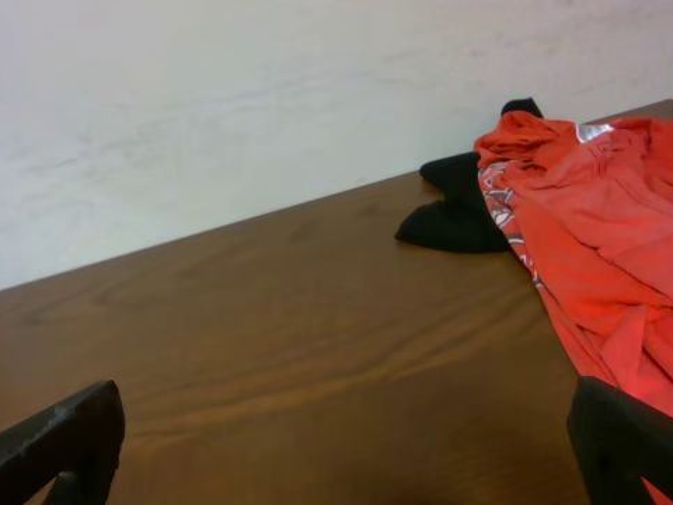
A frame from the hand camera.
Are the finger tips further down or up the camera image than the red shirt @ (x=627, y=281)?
Down.
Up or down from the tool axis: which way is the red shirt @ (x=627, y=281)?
Down.
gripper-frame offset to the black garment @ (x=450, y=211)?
0.111 meters right, 0.089 meters down and 0.380 meters forward.
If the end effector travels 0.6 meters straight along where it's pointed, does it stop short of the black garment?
No.
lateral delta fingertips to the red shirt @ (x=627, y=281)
0.201 meters right.
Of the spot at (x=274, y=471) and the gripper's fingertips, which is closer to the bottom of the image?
The spot at (x=274, y=471).
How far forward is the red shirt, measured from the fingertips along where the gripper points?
0.212 meters.
